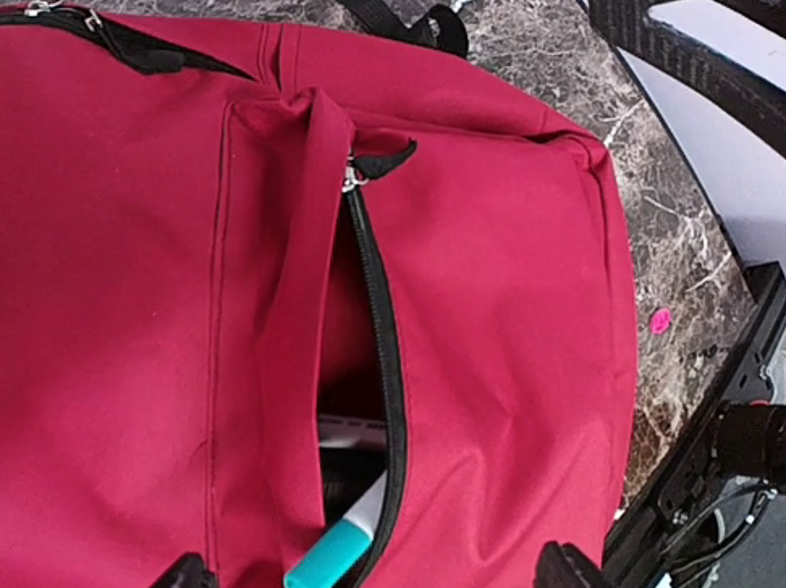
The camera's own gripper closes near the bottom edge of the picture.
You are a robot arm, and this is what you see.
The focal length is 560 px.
To bring the fingertips to the student bag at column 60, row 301, the gripper must move 116 mm left, 7 mm up and 102 mm forward.
Moving straight along its axis, the tool tip reaches the level of the marker after 48 mm.
To line up with the marker, the gripper must shift left.
